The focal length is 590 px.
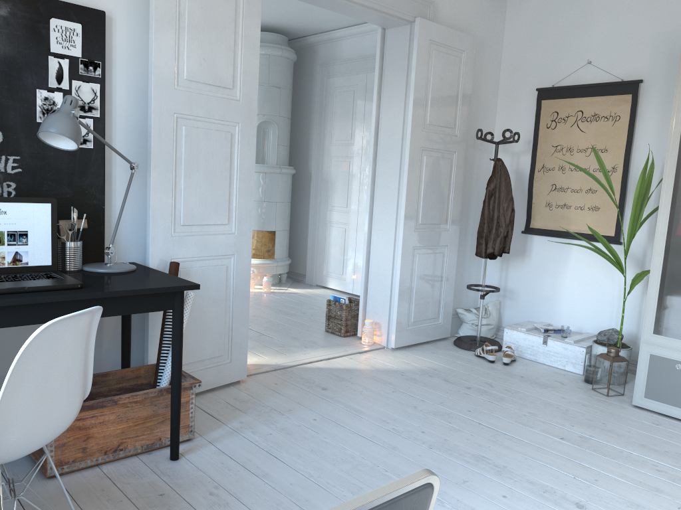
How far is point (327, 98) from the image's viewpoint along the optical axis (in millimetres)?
6511

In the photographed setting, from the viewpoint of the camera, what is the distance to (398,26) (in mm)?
4160

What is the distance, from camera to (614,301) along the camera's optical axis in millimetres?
4254

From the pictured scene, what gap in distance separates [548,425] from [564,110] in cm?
247

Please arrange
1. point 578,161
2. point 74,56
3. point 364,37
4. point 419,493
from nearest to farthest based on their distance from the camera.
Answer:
point 419,493 → point 74,56 → point 578,161 → point 364,37

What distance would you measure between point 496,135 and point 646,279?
1.66 metres

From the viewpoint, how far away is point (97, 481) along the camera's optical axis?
2.29 metres

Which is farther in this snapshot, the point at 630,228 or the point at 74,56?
the point at 630,228

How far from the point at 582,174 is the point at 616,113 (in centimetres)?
48

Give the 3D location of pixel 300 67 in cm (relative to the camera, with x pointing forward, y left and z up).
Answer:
(692, 47, 233)

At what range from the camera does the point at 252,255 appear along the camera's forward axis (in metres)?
6.48

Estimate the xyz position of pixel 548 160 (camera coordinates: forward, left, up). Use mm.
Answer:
(4545, -1602, 814)

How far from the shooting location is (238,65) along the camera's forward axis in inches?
123

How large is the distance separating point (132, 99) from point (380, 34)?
211cm

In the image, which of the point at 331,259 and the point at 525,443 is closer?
the point at 525,443

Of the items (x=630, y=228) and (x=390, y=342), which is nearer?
(x=630, y=228)

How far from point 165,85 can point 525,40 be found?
3.10 meters

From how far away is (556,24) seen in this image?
14.7 feet

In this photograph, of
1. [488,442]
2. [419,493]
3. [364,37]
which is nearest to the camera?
[419,493]

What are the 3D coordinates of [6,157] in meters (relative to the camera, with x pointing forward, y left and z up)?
(2.50, 1.42, 0.46)

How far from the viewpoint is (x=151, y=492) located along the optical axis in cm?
223

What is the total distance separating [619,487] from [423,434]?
0.88 meters

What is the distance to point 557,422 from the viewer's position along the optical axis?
10.3 feet
